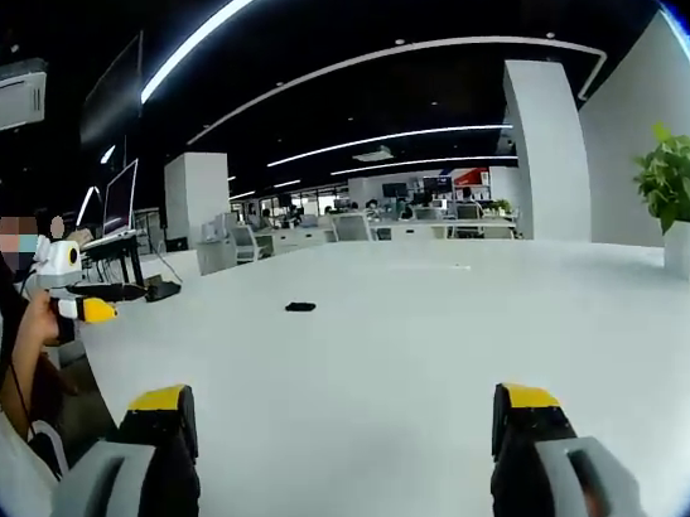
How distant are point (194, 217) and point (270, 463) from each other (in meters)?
4.565

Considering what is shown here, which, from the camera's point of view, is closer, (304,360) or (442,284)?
(304,360)

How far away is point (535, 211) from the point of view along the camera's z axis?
2.272 meters

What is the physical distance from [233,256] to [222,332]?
3.458 meters

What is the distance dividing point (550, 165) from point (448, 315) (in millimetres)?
2930

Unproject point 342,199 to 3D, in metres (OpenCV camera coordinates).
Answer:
(-0.048, -1.091, 4.828)

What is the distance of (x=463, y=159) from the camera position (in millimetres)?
4663

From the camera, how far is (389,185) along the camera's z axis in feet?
15.785

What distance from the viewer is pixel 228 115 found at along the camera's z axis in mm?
3156

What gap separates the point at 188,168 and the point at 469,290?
4681 millimetres

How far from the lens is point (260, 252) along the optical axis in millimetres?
3211

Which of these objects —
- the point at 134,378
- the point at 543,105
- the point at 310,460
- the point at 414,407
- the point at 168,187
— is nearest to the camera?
the point at 310,460

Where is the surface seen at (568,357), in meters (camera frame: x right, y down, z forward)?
(0.198, 0.084, 0.159)

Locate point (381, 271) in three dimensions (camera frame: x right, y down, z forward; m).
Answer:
(0.078, 0.028, 0.559)

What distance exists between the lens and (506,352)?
0.640 feet

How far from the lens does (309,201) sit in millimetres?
4852

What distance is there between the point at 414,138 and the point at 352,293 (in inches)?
204.82

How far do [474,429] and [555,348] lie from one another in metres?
0.134

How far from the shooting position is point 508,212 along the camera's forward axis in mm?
4545

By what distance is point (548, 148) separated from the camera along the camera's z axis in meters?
2.026

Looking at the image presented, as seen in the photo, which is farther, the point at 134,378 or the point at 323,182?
the point at 323,182

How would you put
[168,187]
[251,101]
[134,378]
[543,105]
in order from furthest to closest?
1. [168,187]
2. [251,101]
3. [543,105]
4. [134,378]

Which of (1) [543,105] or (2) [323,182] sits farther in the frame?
(2) [323,182]
